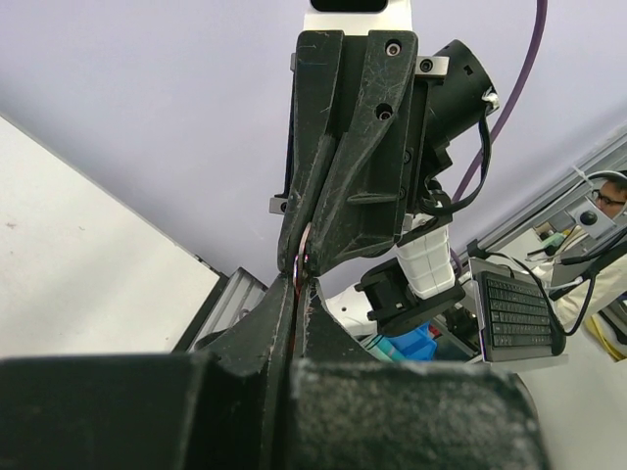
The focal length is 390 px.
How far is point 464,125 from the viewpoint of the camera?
0.26m

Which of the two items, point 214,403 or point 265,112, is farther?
point 265,112

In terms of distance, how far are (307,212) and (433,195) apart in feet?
0.66

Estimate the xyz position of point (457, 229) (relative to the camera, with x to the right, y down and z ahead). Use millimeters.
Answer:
(264, -18, 698)

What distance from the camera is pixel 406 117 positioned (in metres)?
0.18

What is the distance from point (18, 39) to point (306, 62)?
0.78 meters

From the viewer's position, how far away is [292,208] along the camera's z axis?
14.6cm

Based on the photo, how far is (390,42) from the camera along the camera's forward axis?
0.18 meters

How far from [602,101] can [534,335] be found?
428mm

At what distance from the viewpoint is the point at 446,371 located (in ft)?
0.11

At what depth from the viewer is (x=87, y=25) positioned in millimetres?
651

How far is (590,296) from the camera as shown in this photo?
1.480 feet

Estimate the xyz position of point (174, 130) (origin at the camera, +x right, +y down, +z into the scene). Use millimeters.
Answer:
(-254, -202, 713)

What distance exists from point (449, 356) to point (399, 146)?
4.567 ft

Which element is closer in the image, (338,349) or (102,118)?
(338,349)

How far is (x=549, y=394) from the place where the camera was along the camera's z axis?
86.65 inches

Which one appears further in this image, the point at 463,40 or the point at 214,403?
the point at 463,40
